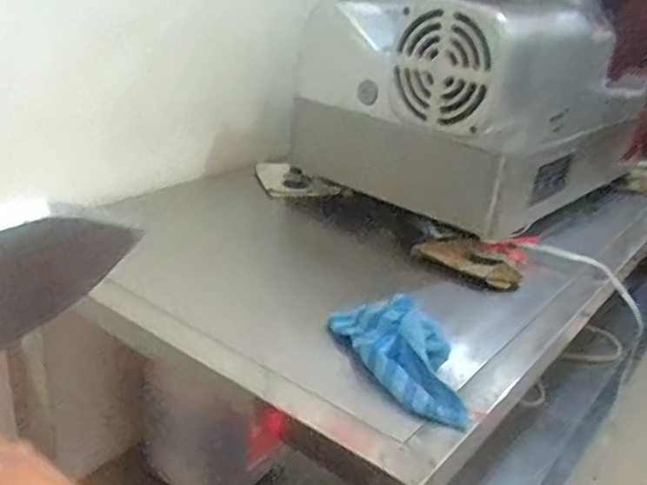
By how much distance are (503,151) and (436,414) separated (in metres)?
0.44

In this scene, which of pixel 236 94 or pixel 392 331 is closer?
pixel 392 331

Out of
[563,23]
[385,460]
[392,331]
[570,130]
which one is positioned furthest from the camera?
[563,23]

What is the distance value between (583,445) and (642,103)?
82.3 centimetres

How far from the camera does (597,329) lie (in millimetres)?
1560

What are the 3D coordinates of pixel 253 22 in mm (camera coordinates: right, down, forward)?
(-127, -400, 1202)

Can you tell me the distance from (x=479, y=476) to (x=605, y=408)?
12.77 inches

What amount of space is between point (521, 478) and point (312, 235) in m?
0.82

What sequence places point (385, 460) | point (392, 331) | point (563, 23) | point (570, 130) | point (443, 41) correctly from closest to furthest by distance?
point (385, 460) < point (392, 331) < point (443, 41) < point (570, 130) < point (563, 23)

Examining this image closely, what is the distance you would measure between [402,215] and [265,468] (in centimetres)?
51.2

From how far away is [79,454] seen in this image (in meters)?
1.29

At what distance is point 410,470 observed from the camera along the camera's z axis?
0.55 m

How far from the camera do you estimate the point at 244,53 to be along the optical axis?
3.996 ft

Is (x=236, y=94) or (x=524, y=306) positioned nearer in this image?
(x=524, y=306)

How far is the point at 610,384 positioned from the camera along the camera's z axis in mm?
1493

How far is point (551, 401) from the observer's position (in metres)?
1.45

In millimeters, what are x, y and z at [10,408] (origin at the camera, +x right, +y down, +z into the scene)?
(-479, 253, 1013)

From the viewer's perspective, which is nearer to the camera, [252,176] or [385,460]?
[385,460]

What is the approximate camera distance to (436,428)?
0.61m

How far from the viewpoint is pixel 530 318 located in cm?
105.5

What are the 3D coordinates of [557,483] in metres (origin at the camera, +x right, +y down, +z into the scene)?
(0.548, 0.565, 1.551)

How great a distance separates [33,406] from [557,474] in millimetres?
1153

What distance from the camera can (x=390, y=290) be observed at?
3.764ft
